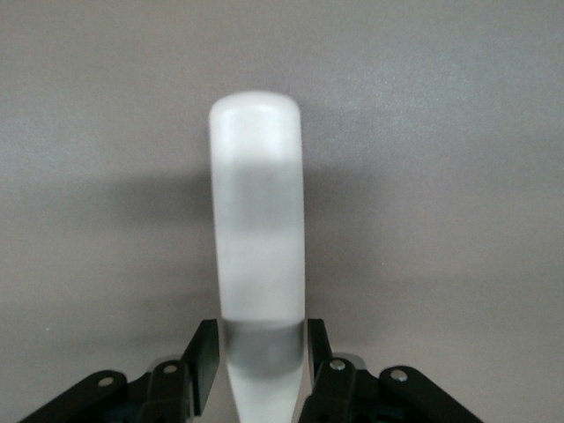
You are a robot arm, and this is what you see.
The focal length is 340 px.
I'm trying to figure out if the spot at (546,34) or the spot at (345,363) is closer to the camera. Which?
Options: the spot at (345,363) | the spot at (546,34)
the spot at (345,363)
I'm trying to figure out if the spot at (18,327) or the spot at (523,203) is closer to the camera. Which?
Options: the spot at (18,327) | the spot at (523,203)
the spot at (523,203)
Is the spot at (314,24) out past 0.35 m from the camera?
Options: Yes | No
No
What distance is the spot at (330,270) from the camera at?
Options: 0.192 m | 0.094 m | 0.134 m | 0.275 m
0.192 m
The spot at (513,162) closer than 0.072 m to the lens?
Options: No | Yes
No
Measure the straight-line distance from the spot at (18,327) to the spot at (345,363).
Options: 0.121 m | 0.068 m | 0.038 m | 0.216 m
0.216 m
